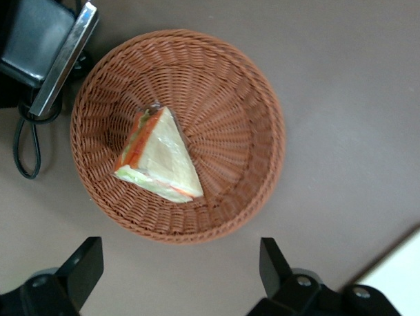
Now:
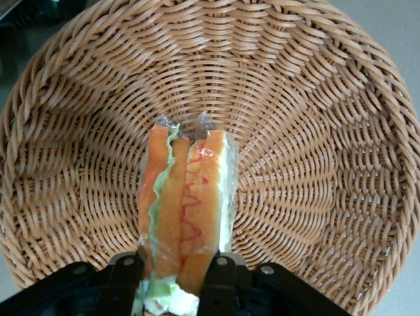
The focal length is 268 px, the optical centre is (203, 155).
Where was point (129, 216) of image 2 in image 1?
hidden
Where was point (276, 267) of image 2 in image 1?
on the gripper
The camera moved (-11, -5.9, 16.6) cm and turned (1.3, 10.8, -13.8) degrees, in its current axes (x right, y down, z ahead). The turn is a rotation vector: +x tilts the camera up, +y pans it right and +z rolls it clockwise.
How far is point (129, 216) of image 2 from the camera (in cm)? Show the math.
Same point in image 1: hidden, so can't triangulate
Estimated depth ≈ 22.0 cm
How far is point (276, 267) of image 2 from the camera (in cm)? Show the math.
Same point in image 1: it moves with the camera, so can't triangulate
Estimated depth ≈ 11.0 cm
